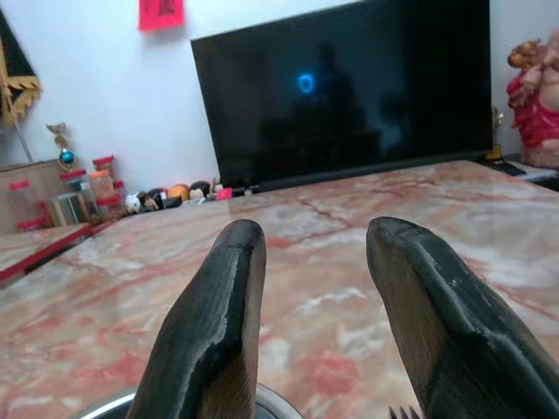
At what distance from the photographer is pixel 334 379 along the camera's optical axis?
0.257 meters

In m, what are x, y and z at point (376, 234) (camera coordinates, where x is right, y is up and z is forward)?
(0.027, -0.008, 0.096)

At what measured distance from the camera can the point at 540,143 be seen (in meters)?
1.219

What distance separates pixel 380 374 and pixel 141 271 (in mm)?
412

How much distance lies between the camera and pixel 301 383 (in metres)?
0.259

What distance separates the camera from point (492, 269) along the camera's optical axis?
0.354m

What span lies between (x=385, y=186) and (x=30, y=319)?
0.648 meters

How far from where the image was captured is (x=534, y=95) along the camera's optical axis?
1.197 m

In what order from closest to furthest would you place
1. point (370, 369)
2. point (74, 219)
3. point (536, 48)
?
point (370, 369) → point (536, 48) → point (74, 219)

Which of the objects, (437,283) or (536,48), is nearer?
(437,283)

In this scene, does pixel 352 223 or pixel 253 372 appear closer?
pixel 253 372

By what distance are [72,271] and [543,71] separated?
1.491 metres

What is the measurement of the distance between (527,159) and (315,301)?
126.9 cm

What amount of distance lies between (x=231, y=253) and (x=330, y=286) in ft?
1.067

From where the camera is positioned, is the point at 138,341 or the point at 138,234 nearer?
the point at 138,341

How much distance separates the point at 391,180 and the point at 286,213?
259 millimetres

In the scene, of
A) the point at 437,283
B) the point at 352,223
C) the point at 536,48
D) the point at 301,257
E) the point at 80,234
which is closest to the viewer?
the point at 437,283

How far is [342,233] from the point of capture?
53.0 centimetres

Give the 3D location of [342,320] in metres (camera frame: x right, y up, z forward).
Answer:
(0.059, -0.105, 0.322)

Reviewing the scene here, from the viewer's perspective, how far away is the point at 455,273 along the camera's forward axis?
0.067m

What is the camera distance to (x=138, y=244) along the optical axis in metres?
0.688

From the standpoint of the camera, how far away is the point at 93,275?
0.577 metres

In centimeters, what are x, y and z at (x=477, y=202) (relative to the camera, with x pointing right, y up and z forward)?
(31.0, 0.5, 54.4)
